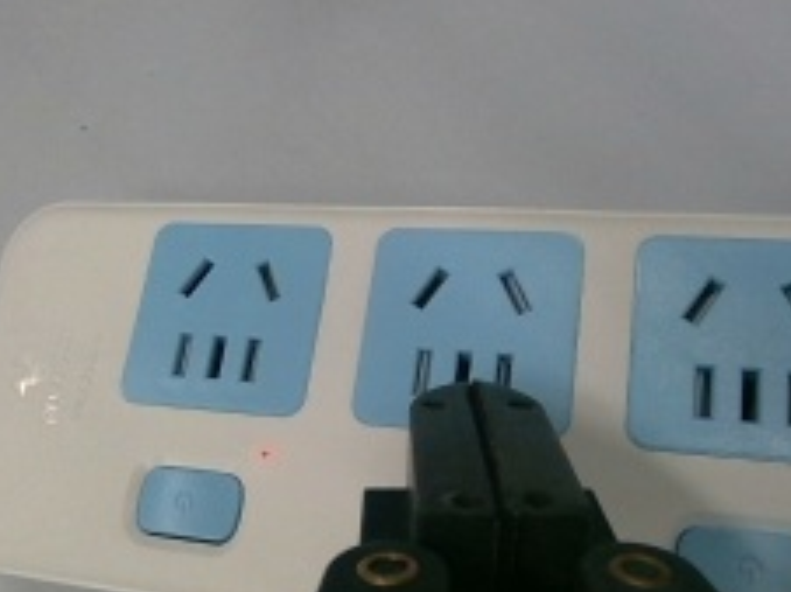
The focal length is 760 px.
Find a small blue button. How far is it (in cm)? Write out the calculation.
Pixel: (187, 509)
Endpoints: (185, 536), (194, 470)
Size in the image = sqrt((194 - 185)^2 + (536 - 470)^2) = 67 px
Physical size: about 1.1 cm
Distance from the camera = focal length * physical size / size in the image = 760 * 1.1 / 67 = 12.5 cm
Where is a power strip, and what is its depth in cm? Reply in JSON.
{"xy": [750, 355], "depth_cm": 11.1}
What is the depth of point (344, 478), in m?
0.119
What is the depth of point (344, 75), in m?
0.175
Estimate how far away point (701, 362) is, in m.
0.112
